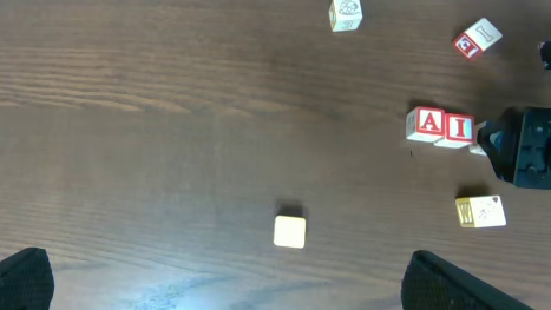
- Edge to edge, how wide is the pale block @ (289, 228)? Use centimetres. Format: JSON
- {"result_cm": 3.1}
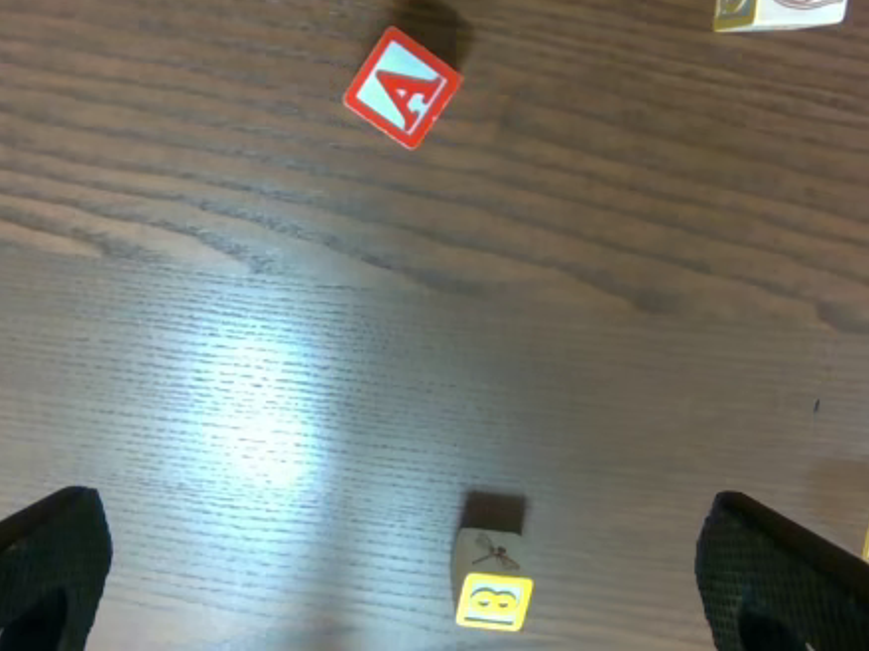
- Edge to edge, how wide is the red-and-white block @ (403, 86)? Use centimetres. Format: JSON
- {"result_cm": 2.9}
